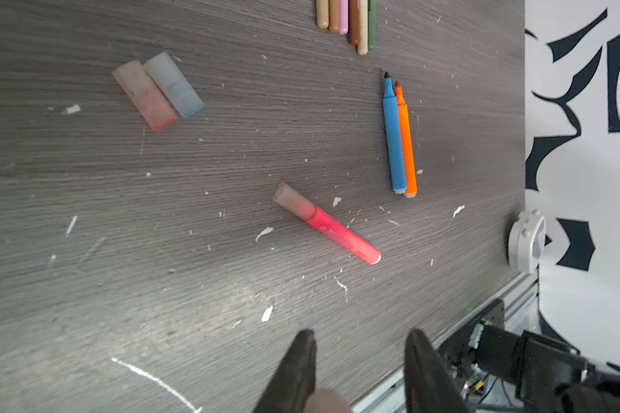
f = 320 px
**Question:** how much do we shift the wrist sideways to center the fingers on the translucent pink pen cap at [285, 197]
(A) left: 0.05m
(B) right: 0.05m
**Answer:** (A)

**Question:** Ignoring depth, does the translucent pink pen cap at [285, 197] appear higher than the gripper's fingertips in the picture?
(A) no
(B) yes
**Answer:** (B)

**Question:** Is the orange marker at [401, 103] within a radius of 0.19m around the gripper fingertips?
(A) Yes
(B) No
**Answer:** (B)

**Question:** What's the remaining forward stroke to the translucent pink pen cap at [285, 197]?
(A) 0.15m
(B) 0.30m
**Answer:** (A)

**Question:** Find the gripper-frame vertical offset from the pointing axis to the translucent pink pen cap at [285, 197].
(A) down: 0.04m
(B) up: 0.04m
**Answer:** (A)

